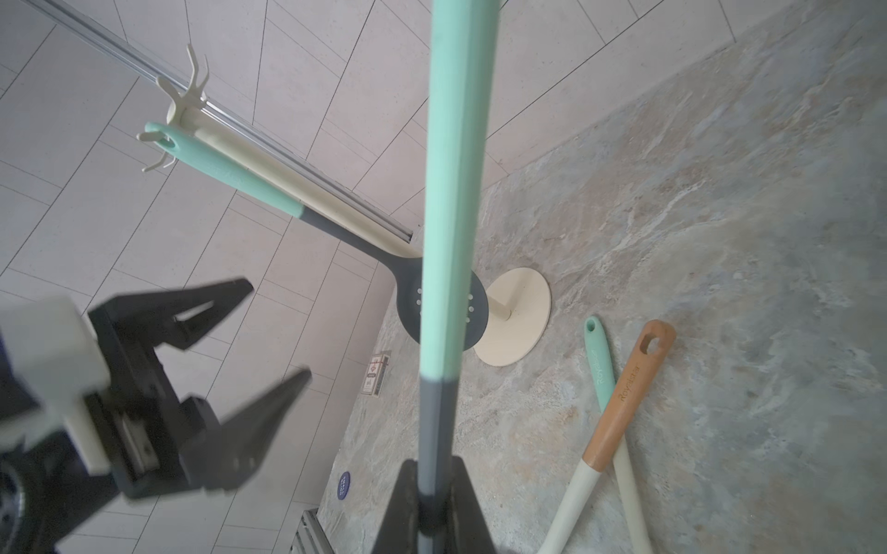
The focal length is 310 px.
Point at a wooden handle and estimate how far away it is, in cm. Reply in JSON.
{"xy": [645, 362], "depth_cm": 24.7}
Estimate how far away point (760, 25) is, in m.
0.321
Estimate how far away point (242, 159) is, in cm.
25.2
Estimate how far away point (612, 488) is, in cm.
26.9
